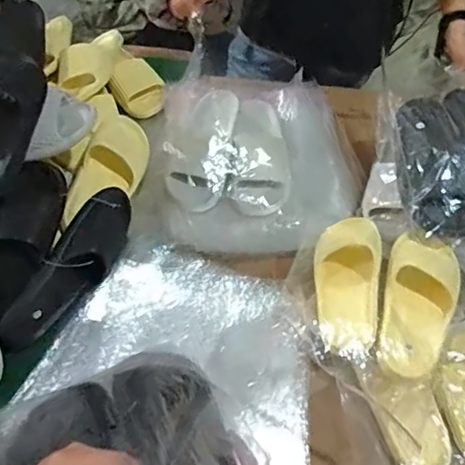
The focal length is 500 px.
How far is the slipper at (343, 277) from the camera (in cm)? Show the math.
Edges: (347, 218), (347, 353)
Actual size parallel to the image plane ≈ 21.5 cm
Size in pixels = 353 − 218 = 135 px
Distance = focal length × actual size ÷ size in pixels = 500 × 21.5 ÷ 135 = 79.6 cm
